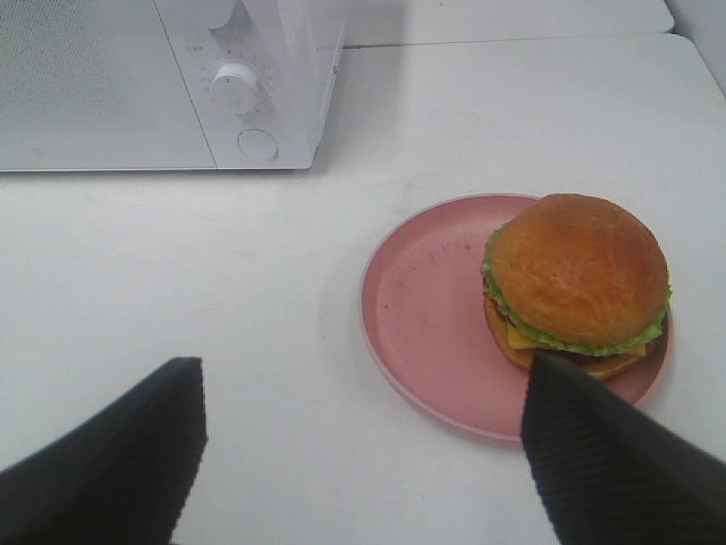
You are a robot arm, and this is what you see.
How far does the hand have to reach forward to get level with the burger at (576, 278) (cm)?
18.9 centimeters
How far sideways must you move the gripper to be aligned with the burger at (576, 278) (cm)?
12.4 centimeters right
